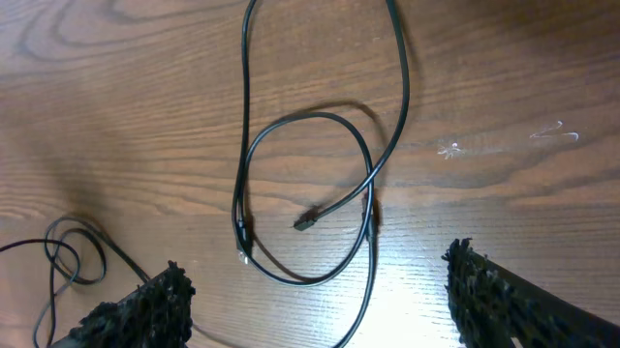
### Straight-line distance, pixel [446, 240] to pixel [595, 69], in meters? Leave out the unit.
0.143

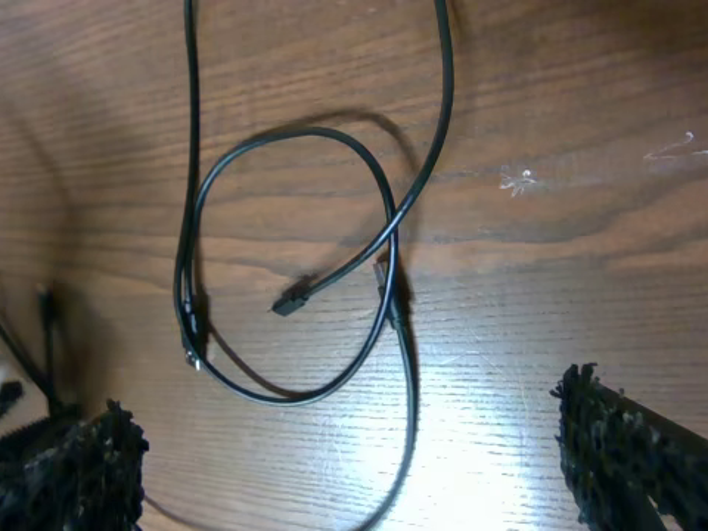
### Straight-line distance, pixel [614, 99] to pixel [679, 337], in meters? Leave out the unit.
0.105

